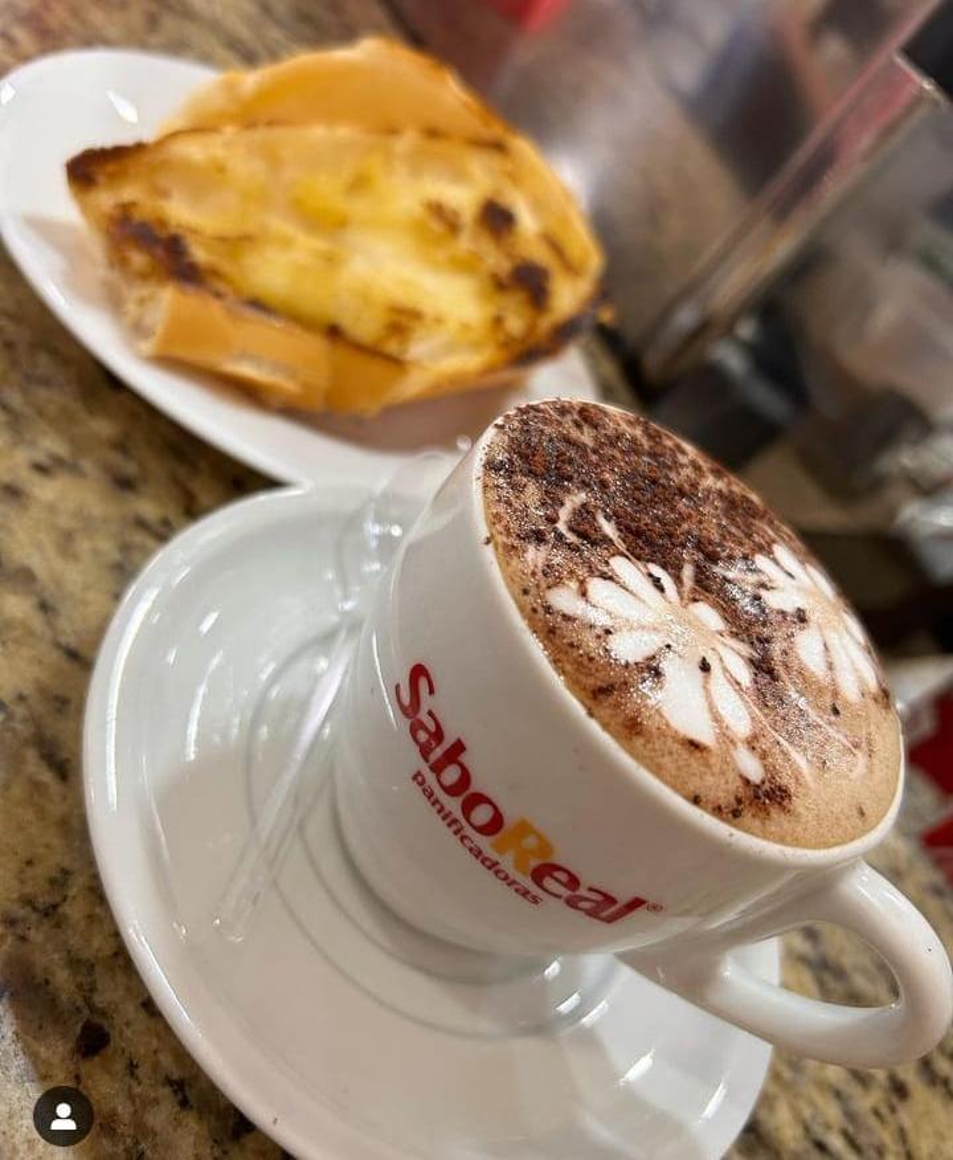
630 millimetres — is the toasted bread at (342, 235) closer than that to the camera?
yep
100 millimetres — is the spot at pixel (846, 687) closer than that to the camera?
nope
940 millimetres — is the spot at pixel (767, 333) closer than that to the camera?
yep
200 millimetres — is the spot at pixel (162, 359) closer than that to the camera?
nope
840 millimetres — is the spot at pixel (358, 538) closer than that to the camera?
yep
